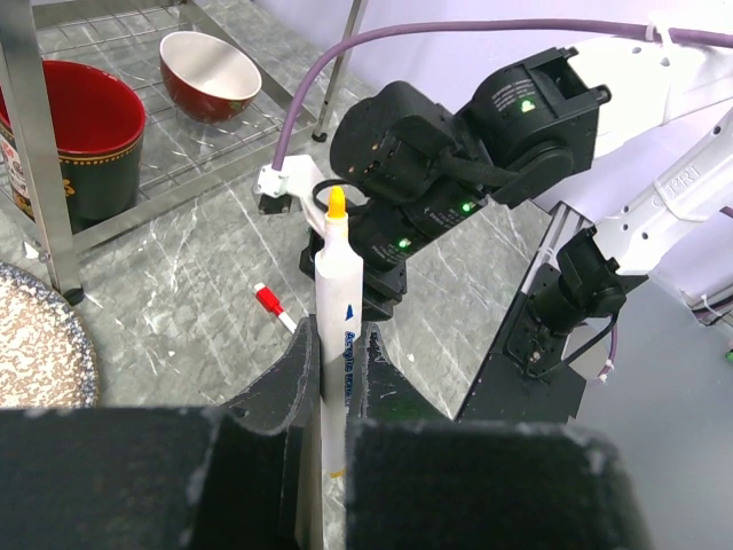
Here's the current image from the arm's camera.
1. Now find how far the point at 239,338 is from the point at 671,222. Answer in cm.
44.1 cm.
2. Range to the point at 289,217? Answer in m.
0.551 m.
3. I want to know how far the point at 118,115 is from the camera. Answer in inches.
15.9 in.
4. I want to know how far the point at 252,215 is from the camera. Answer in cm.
53.1 cm.
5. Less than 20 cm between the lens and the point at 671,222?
No.
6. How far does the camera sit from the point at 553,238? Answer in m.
0.729 m.
